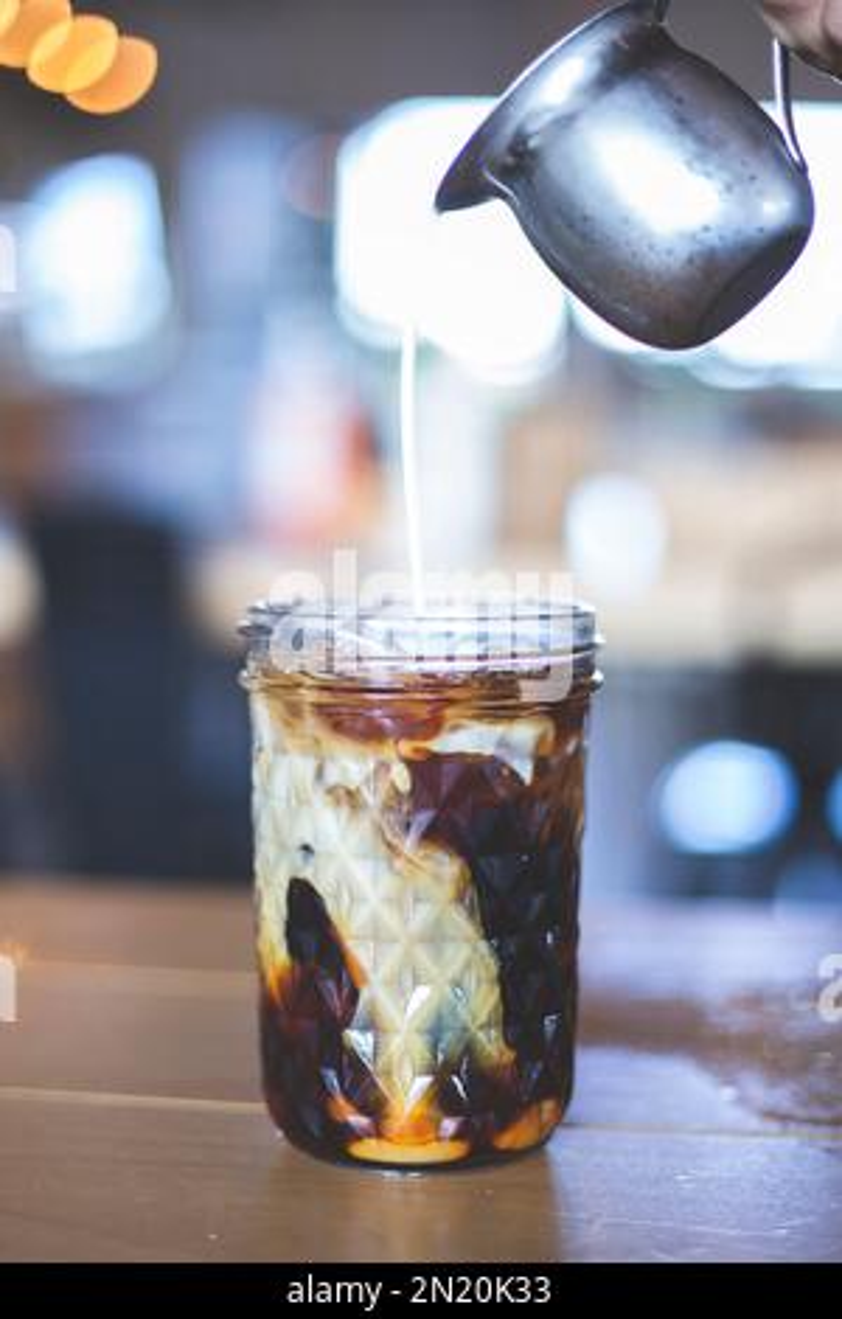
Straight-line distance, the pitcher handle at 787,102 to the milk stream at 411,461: 11 cm.
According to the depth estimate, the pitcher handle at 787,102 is 57 cm from the camera.
